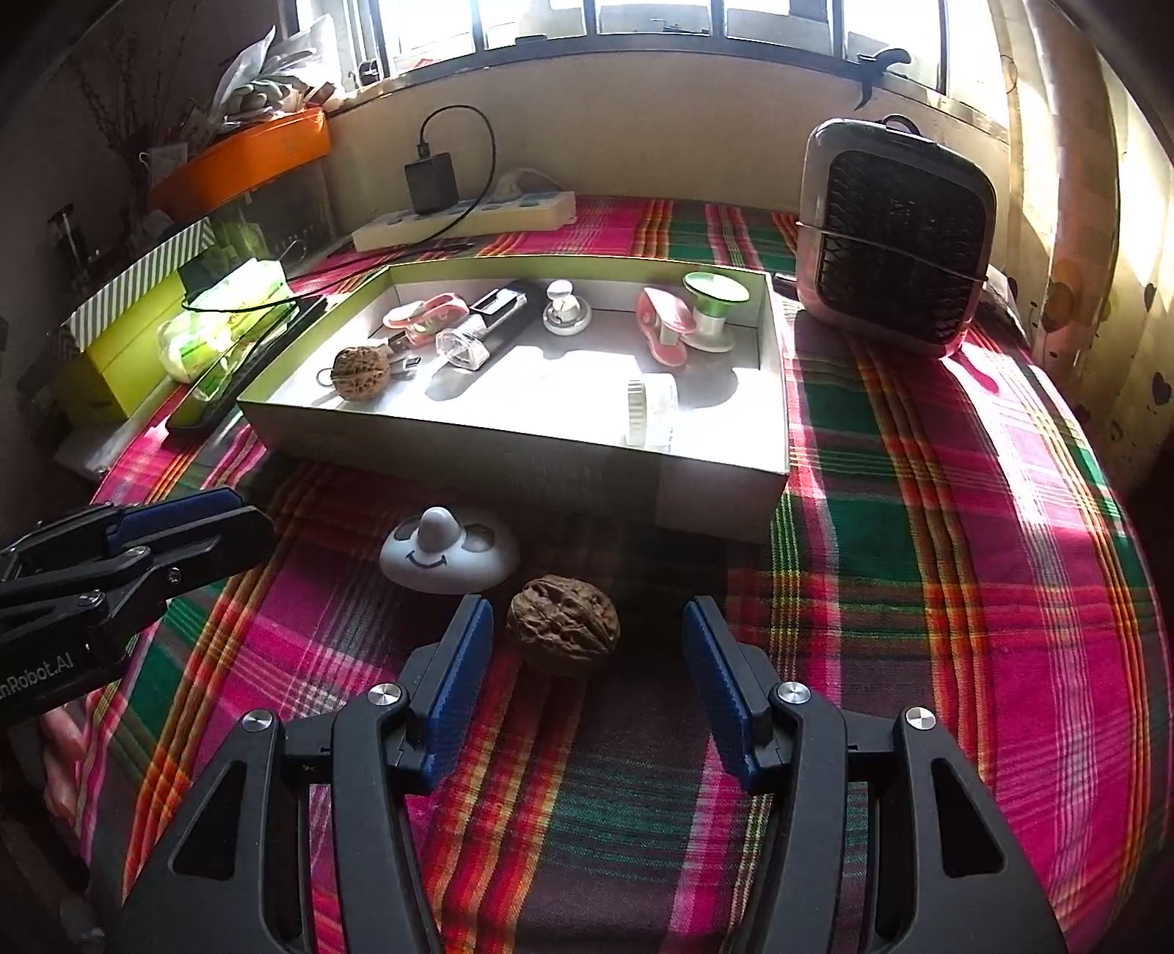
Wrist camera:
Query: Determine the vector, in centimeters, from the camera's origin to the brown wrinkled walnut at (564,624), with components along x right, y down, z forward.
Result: (-0.5, 3.3, 10.9)
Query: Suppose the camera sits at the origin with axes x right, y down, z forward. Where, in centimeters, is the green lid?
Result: (6.4, -9.4, 19.2)
